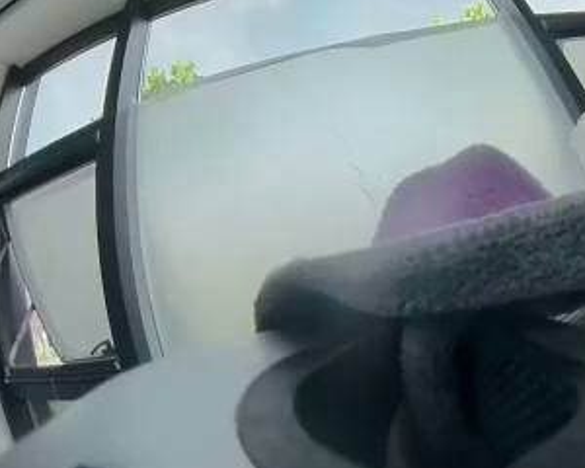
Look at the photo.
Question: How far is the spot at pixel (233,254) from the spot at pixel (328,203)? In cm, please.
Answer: Approximately 34.7 centimeters

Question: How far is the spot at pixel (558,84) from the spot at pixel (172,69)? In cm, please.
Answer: Approximately 160.8 centimeters

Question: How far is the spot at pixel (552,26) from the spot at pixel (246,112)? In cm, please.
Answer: Approximately 134.8 centimeters

